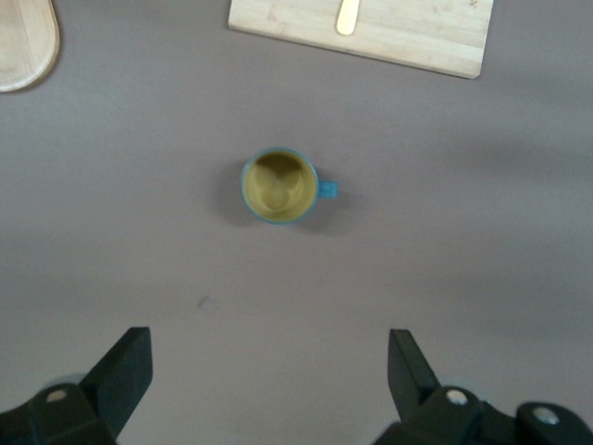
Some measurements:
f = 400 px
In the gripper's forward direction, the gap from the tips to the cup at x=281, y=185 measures 359 millimetres.
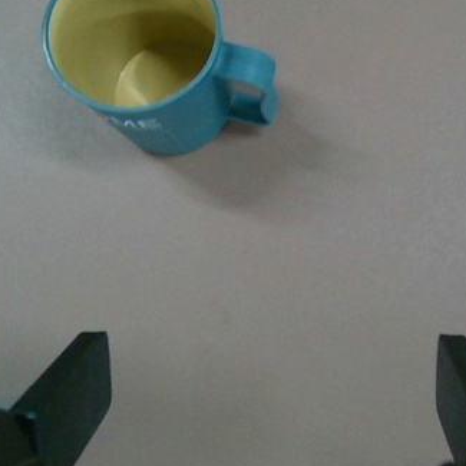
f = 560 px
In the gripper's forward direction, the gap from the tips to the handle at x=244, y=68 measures 112 millimetres.
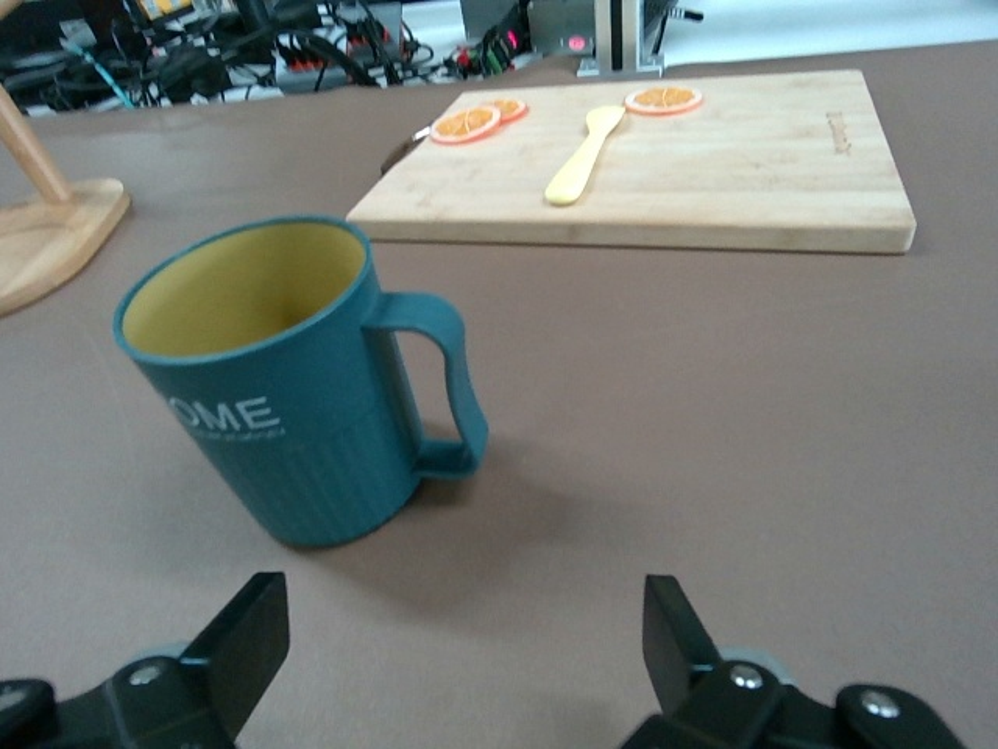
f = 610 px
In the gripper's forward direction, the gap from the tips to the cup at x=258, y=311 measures 80 millimetres.
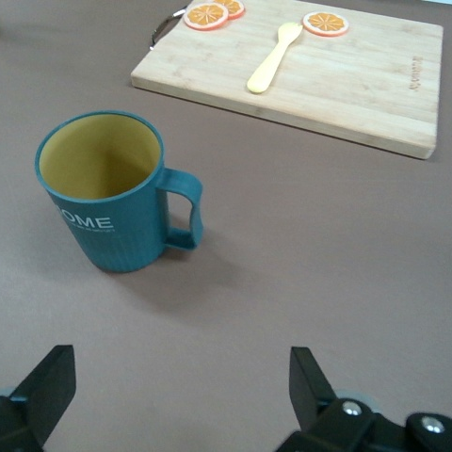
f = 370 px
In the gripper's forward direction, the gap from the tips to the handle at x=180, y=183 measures 81 millimetres.
